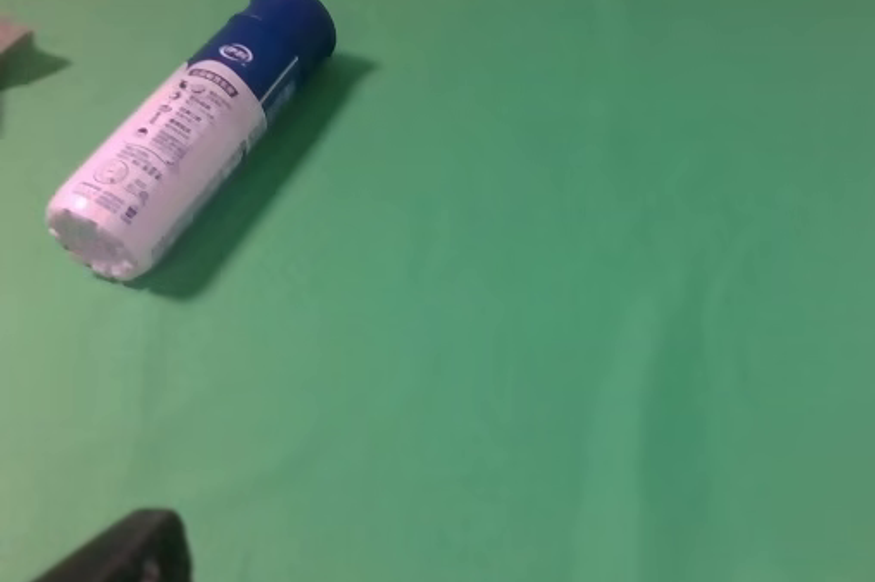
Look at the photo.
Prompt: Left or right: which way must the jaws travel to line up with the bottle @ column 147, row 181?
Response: Left, judging by the image.

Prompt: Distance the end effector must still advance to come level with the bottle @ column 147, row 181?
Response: Still 329 mm.

